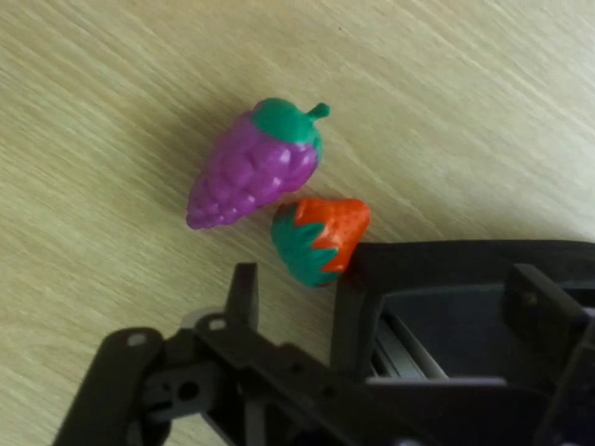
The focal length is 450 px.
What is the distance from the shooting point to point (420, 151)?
0.240 m

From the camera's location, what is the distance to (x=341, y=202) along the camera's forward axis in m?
0.220

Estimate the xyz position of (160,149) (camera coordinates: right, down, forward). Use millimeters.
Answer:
(-69, -37, 228)

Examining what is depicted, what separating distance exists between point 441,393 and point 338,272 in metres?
0.120

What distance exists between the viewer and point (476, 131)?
0.239 meters

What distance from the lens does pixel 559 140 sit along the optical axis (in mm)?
245

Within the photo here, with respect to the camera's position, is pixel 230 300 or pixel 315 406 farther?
pixel 230 300

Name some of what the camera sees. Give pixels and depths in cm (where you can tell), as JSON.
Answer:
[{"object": "strawberry toy", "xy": [330, 233], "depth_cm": 20.4}, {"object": "purple grape toy", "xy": [250, 164], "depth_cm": 19.1}, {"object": "book", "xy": [411, 356]}]

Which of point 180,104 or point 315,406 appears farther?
point 180,104

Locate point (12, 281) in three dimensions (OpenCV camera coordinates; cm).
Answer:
(-14.9, 3.1, 23.8)

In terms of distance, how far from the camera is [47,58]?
0.699ft

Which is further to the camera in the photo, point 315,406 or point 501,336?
point 501,336

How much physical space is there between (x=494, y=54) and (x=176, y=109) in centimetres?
16.2

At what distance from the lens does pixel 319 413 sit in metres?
0.079

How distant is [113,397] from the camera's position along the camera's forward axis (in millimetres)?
89

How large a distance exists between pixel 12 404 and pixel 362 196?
0.227 meters

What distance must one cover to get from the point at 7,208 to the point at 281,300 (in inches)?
5.82

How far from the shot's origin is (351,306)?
0.703ft
